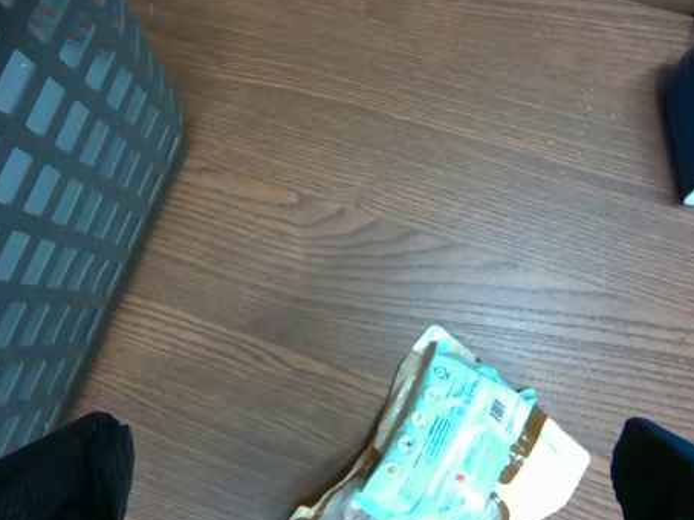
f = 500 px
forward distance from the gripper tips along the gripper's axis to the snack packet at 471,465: 16.9cm
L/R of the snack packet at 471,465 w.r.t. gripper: right
